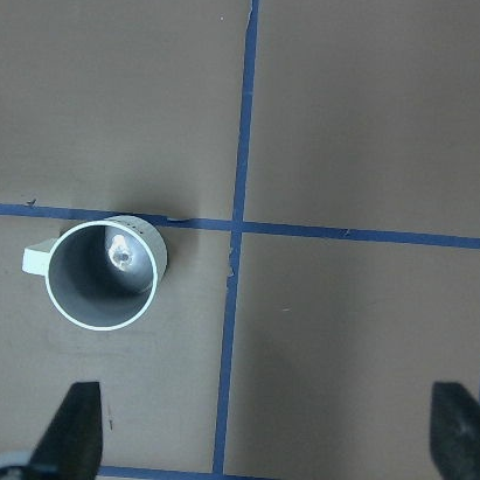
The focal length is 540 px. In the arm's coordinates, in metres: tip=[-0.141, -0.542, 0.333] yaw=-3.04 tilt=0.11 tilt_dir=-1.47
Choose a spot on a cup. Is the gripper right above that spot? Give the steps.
Cup: at (102, 270)
Where the gripper would land: (237, 264)
Offset right in the image: about -0.124 m
Offset up in the image: about -0.002 m
Image right, in the arm's axes = (cos(yaw), sin(yaw)) = (cos(-3.04), sin(-3.04)) = (-0.995, -0.101)
Image up, in the arm's axes = (-sin(yaw), cos(yaw)) = (0.101, -0.995)
Move = offset right * image right + offset up * image up = -0.124 * (-0.995, -0.101) + (-0.002) * (0.101, -0.995) = (0.123, 0.015) m
New position = tip + move = (-0.141, -0.542) + (0.123, 0.015) = (-0.018, -0.527) m
Length of the move = sqrt(0.123^2 + 0.015^2) = 0.124 m
Lined up (within 0.02 m)? 0.124 >= 0.02, so no
